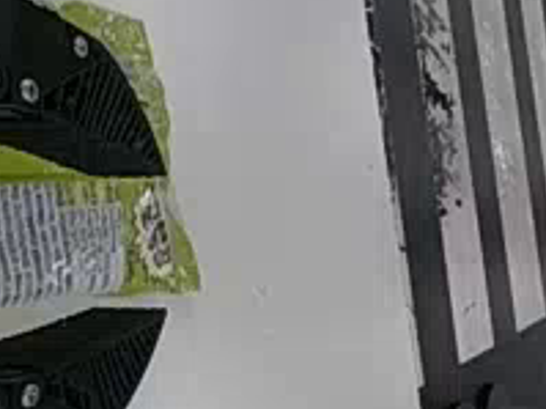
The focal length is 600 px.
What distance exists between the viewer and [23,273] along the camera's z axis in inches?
10.99

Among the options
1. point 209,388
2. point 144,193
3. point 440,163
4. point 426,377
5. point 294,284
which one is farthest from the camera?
point 440,163

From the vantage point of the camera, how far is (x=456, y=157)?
8.653ft

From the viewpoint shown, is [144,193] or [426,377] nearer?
[144,193]

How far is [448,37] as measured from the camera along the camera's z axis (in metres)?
2.762

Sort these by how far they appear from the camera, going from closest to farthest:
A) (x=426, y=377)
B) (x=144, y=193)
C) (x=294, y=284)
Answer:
(x=144, y=193), (x=294, y=284), (x=426, y=377)

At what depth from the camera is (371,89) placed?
615mm

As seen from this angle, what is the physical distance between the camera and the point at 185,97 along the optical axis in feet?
1.379

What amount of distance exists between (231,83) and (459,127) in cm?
243.4

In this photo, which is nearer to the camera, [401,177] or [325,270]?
[325,270]

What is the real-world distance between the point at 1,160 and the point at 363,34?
1.419ft

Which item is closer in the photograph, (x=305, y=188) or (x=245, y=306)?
(x=245, y=306)

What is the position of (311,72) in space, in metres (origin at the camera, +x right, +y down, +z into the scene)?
(0.035, -0.117, 0.537)

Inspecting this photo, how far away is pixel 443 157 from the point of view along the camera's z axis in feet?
8.312

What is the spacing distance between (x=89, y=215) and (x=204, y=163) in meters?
0.129

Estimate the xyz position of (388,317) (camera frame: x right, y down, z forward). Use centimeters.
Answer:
(11.4, 11.1, 57.3)

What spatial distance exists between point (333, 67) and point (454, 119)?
226.7 centimetres

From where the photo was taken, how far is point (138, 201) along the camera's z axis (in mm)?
332

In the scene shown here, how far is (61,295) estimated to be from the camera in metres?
0.295

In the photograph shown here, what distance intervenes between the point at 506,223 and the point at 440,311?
3.151 ft

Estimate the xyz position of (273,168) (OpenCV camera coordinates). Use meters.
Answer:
(0.001, -0.028, 0.477)

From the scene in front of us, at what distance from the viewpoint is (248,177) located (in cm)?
45.5

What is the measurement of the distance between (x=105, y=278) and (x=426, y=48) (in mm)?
2480
